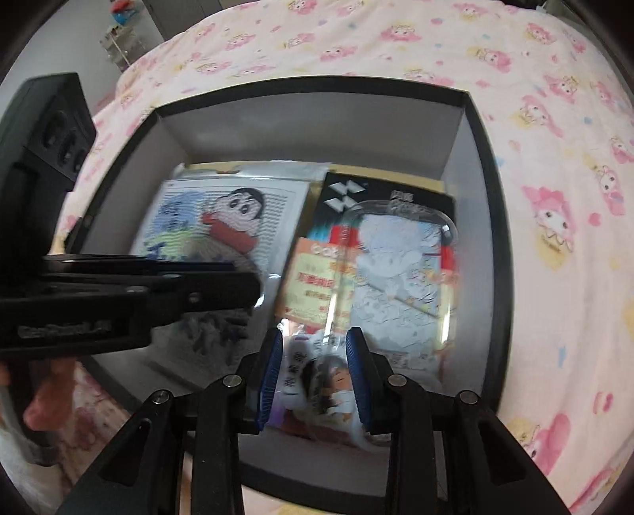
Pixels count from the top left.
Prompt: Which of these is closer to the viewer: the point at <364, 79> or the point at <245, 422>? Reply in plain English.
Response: It's the point at <245, 422>.

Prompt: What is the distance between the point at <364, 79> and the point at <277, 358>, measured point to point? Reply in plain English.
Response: I'd say 18.0 cm.

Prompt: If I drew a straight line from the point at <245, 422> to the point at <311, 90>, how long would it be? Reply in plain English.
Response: It's about 19.9 cm.

